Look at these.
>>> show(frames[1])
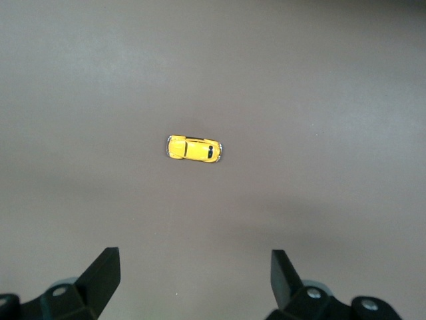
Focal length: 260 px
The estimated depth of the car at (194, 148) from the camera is 51.2 cm.
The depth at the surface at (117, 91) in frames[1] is 52.8 cm.
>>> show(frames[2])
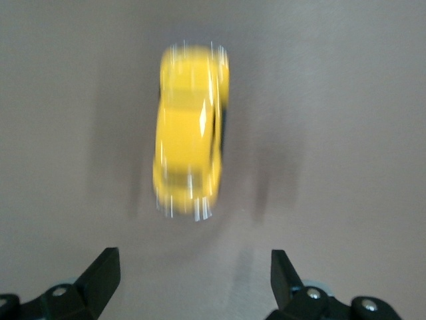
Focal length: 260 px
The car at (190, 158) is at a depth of 14.3 cm.
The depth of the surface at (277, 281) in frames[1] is 13.4 cm.
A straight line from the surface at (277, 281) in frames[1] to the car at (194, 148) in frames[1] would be 39.5 cm long.
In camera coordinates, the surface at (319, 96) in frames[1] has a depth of 53.3 cm.
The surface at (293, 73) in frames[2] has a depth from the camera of 18.5 cm.
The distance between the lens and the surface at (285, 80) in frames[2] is 18.5 cm.
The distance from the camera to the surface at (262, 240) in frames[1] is 58.3 cm.
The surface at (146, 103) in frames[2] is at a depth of 19.2 cm.
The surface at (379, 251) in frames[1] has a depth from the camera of 58.9 cm.
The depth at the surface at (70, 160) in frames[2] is 19.7 cm.
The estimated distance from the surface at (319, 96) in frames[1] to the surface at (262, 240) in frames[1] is 33.5 cm.
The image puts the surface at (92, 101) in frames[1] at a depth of 53.1 cm.
